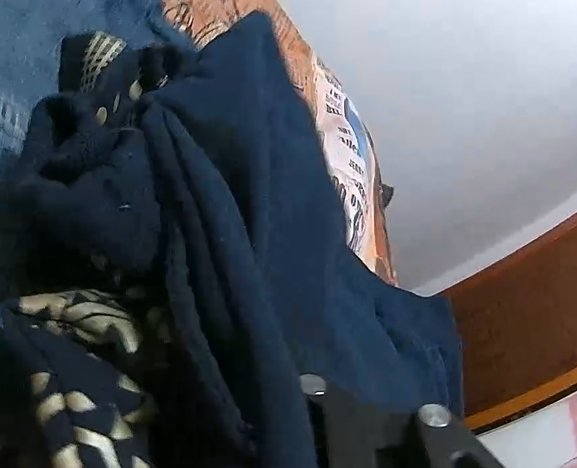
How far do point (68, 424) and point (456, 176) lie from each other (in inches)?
72.21

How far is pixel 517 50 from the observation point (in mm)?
1260

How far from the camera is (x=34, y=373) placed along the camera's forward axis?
64 mm

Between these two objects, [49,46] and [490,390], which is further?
[490,390]

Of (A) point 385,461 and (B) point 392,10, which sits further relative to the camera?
(B) point 392,10

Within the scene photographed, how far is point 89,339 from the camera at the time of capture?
0.08 metres

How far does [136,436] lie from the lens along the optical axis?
0.07m

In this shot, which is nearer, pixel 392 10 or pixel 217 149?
pixel 217 149

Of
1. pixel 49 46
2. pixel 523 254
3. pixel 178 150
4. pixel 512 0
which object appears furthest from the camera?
pixel 523 254

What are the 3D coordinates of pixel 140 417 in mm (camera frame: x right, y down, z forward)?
(-28, 39, 74)

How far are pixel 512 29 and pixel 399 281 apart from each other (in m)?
1.44

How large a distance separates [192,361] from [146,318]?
19mm

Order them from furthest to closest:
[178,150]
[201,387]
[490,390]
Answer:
[490,390]
[178,150]
[201,387]

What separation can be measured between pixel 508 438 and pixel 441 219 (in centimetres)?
108.1

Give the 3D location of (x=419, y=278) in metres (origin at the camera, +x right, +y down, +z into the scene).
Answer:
(0.751, 0.253, 2.237)

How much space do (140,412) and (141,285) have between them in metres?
0.03

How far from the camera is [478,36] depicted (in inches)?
48.08

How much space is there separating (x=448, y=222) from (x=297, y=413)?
200.4 centimetres

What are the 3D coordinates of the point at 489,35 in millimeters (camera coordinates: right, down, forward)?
(762, -672, 1219)

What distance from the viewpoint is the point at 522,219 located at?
1.95 m

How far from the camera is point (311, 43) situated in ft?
4.00

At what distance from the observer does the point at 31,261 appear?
0.10 metres

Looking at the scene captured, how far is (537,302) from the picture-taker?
1.81 metres
